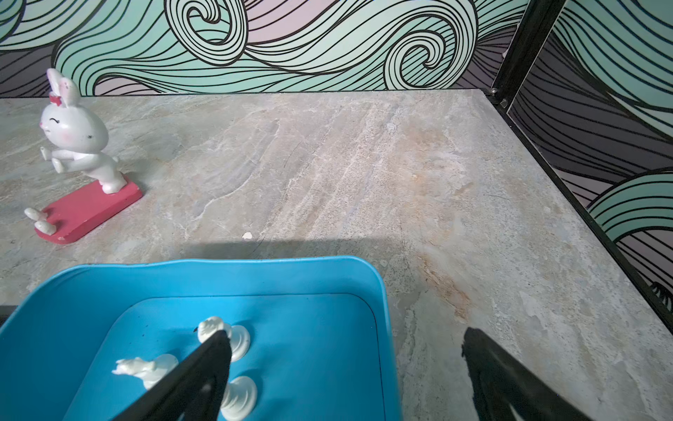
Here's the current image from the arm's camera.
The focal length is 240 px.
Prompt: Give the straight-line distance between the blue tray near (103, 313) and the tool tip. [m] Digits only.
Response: 0.164

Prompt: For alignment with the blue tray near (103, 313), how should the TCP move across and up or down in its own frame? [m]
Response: left by 0.153, down by 0.036

